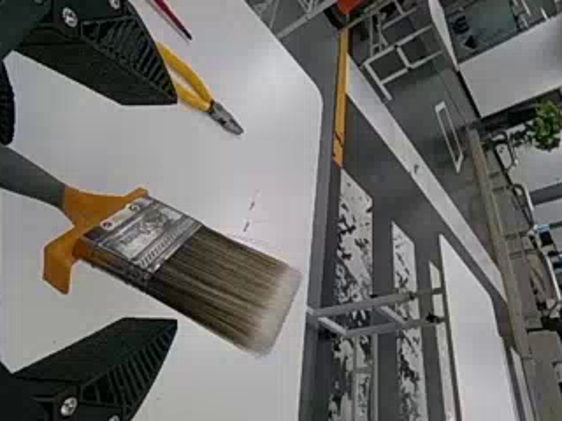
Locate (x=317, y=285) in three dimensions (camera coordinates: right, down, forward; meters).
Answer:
(0.183, 0.373, 1.899)

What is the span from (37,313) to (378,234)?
2.491m

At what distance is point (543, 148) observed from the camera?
7.085 m

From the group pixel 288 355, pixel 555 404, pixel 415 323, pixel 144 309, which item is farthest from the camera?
pixel 555 404

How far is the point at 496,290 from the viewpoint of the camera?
5.173 metres

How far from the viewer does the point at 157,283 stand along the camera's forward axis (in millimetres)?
167

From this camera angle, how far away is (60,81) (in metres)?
0.382

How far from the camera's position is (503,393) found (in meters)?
1.258

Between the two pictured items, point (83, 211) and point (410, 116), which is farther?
point (410, 116)

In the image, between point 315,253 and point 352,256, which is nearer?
point 315,253

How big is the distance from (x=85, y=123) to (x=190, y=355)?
9.93 inches

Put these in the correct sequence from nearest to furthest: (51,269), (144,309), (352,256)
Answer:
(51,269) → (144,309) → (352,256)

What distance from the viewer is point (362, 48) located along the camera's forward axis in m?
3.658

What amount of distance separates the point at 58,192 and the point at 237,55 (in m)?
0.501

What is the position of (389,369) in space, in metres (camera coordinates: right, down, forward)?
(0.634, 0.933, 2.183)

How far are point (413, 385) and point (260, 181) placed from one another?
2.313m

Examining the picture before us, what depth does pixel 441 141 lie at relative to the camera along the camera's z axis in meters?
5.346

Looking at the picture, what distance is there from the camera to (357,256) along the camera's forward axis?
90.69 inches

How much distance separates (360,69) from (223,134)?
327.5cm

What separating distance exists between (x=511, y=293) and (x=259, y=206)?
6.412m

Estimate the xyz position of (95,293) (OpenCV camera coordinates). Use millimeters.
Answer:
(-160, 72, 346)

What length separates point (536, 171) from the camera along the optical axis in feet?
29.033

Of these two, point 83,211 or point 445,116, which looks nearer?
point 83,211
